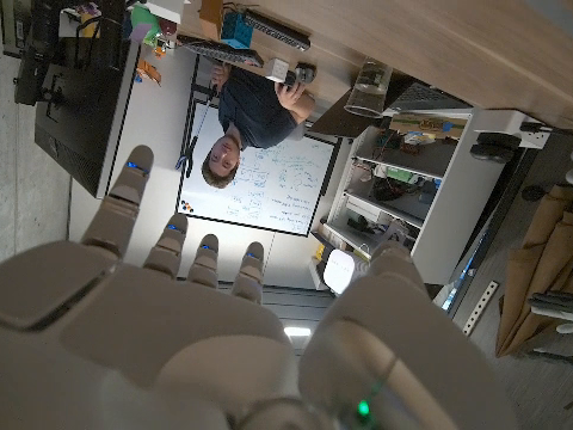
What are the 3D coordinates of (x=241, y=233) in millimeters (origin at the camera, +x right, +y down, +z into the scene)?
(-427, 161, 2424)

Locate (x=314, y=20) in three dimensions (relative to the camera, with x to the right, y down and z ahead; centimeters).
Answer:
(4.3, -29.3, 45.0)

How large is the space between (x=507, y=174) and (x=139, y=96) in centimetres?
252.8

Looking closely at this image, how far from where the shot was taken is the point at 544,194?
1698mm

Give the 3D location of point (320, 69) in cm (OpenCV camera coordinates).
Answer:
(10.2, -42.8, 87.9)

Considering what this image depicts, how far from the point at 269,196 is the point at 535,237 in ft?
5.149

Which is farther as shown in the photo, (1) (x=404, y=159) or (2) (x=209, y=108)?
(1) (x=404, y=159)

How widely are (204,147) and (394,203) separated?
1.561 meters

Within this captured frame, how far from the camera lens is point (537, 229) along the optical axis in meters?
1.549

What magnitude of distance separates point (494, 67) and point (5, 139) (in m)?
1.623

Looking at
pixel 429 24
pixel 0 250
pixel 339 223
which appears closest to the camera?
pixel 429 24

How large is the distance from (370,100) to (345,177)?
1854mm

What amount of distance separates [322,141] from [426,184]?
78.6 cm

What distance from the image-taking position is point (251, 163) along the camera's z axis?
6.690 feet

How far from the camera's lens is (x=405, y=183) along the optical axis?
2182 millimetres

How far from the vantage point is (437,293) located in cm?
217.8

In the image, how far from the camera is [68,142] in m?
0.692

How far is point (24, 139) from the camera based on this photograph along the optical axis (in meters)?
1.140

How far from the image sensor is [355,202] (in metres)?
2.421

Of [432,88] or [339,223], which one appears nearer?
[432,88]

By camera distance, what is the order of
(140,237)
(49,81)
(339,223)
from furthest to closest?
1. (339,223)
2. (140,237)
3. (49,81)

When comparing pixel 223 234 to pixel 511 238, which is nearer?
pixel 511 238

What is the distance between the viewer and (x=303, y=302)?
8.857 feet
